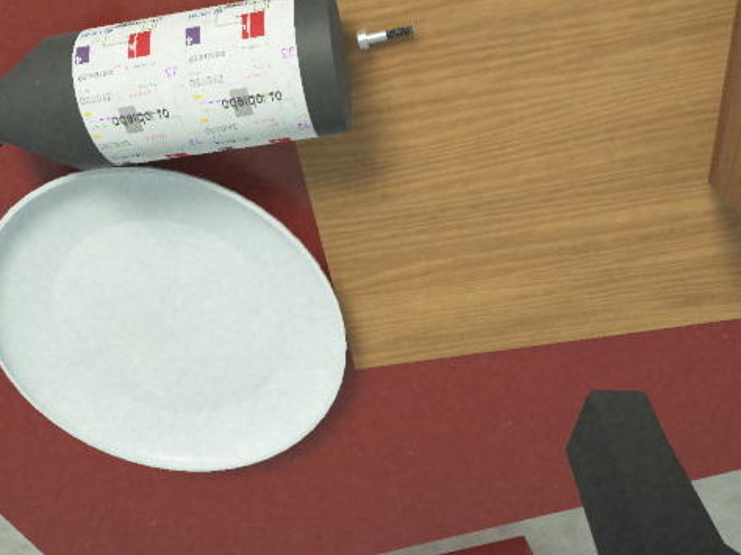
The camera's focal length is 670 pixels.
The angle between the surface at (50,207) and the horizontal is 23°.
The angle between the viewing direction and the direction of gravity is 31°.
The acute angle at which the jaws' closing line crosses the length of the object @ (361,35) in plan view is 15°.
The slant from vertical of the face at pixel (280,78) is 83°.
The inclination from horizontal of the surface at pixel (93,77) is 31°.
